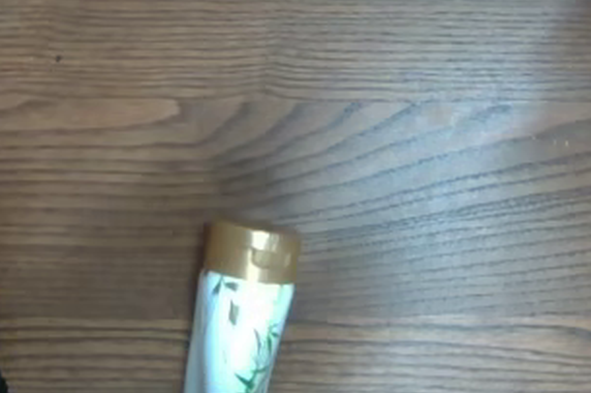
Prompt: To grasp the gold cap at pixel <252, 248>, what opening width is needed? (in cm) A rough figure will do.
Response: Something like 3 cm.

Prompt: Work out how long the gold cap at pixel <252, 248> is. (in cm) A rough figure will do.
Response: 5 cm end to end.

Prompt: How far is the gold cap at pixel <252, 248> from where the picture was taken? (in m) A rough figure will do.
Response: The camera is 0.30 m from the gold cap at pixel <252, 248>.

